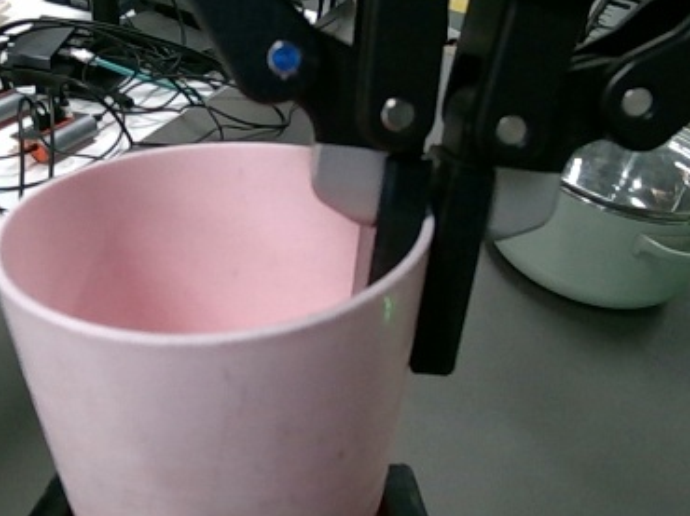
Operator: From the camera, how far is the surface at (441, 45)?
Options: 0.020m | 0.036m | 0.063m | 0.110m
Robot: 0.110m
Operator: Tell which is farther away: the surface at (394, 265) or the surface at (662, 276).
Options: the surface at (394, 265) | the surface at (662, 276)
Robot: the surface at (662, 276)
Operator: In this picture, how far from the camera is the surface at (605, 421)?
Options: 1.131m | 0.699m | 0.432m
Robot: 0.699m
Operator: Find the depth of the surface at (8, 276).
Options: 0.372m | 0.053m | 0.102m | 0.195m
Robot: 0.102m
